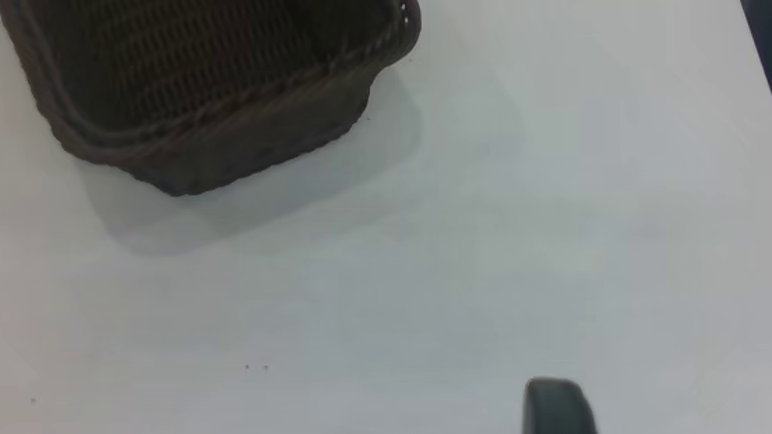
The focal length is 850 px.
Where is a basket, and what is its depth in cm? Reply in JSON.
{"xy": [205, 34], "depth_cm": 55.1}
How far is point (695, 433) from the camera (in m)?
0.451
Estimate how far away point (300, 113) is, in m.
0.448
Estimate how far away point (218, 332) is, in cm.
46.2
